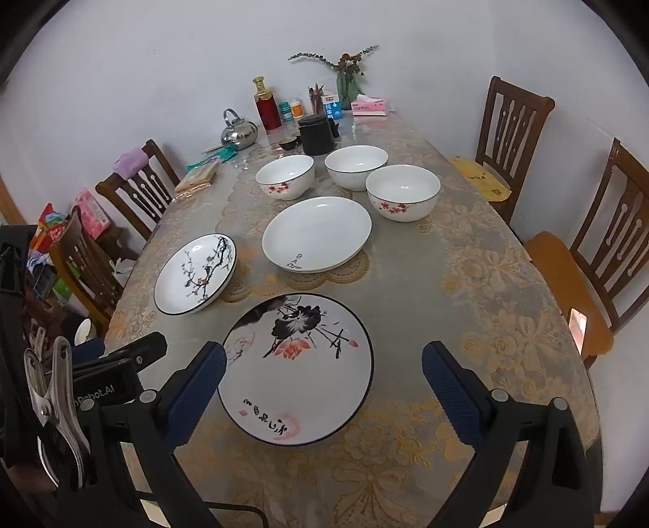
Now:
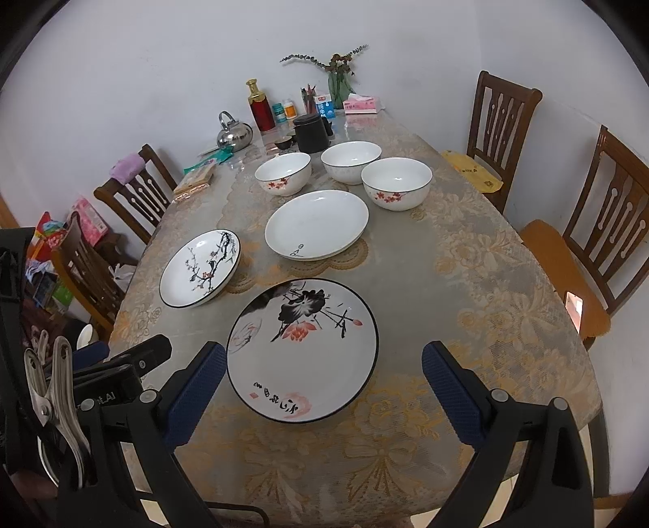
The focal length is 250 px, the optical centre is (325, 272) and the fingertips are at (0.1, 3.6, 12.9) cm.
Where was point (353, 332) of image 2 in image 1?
[347, 353]
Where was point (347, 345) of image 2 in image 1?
[341, 366]
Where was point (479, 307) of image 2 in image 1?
[483, 330]
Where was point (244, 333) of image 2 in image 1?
[236, 347]
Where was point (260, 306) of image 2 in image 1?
[253, 320]
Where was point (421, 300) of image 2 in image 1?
[422, 321]
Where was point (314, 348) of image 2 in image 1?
[307, 367]
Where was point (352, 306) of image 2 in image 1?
[348, 326]
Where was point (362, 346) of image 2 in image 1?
[356, 368]
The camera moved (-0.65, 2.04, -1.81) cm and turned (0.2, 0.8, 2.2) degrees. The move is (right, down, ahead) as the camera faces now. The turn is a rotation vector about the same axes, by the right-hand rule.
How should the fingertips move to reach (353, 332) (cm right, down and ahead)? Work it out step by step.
Match in image 1: (347, 353)
Lens distortion: too large to triangulate
Depth ≈ 28.6 cm
Right of the camera = (x - centre x) * depth / focal length = (353 - 325) * 28.6 / 250 = 3.2 cm
Down from the camera = (y - centre y) * depth / focal length = (332 - 272) * 28.6 / 250 = 6.9 cm
From the fingertips = (right, down, depth) - fingertips = (3.2, 6.9, 28.6) - (0.1, 3.6, 12.9) = (3.1, 3.3, 15.7) cm
Between the fingers? no
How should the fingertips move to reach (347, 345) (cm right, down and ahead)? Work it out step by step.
Match in image 1: (341, 366)
Lens distortion: too large to triangulate
Depth ≈ 27.9 cm
Right of the camera ≈ 2.5 cm
Down from the camera ≈ 8.3 cm
From the fingertips = (right, down, depth) - fingertips = (2.5, 8.3, 27.9) - (0.1, 3.6, 12.9) = (2.4, 4.7, 15.0) cm
Between the fingers? no
